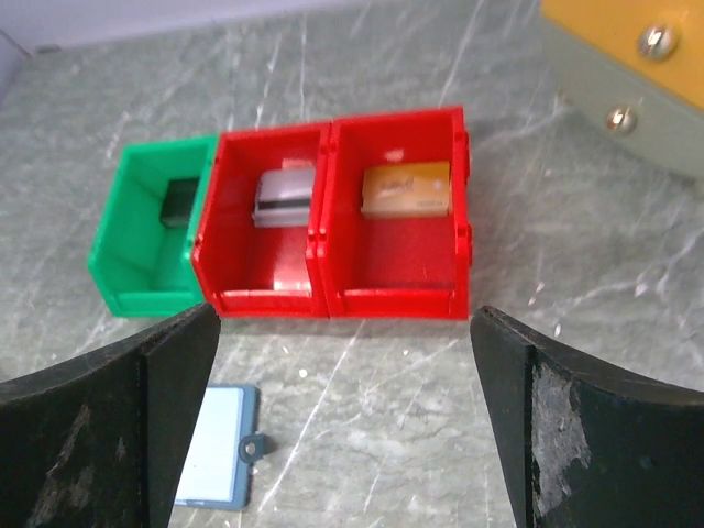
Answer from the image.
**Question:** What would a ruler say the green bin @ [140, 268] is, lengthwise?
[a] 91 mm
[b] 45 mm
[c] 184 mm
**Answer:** c

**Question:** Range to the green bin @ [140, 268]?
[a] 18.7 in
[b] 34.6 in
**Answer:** a

